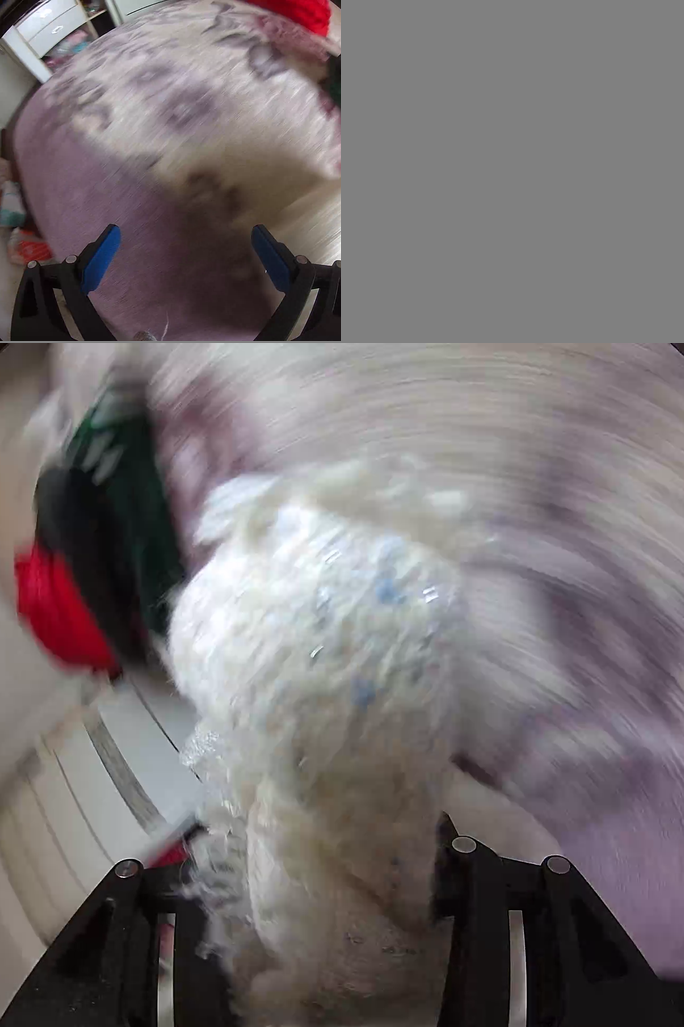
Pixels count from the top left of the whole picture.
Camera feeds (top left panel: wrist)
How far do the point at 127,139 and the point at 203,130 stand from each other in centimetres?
10.5

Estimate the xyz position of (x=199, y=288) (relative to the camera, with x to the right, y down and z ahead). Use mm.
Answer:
(31, 136, 150)

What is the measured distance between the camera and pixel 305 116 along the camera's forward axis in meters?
0.187

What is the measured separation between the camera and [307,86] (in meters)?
0.204

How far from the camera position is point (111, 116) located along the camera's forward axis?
0.245 metres

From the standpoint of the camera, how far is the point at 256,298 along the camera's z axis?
131 millimetres

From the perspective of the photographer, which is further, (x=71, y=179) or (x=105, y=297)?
(x=71, y=179)

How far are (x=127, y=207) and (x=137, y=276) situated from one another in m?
0.087

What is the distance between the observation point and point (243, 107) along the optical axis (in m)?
0.206

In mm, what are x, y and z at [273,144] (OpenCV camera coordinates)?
(133, -35, 181)

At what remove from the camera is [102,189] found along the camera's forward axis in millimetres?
210

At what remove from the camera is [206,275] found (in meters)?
0.154

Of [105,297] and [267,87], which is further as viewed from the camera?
[267,87]

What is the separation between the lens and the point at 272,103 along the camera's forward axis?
202 millimetres

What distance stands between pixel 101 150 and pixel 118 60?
23.1 cm

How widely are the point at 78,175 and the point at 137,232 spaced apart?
0.129 metres

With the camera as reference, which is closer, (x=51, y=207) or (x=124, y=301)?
(x=124, y=301)
